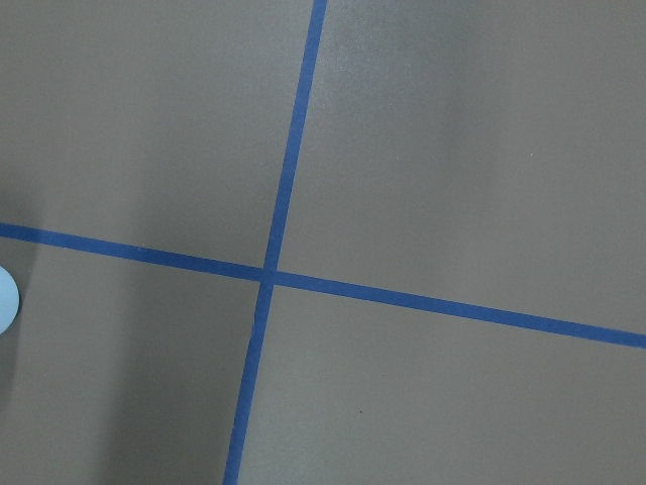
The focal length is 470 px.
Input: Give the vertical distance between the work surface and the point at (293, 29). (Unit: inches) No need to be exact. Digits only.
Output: 0
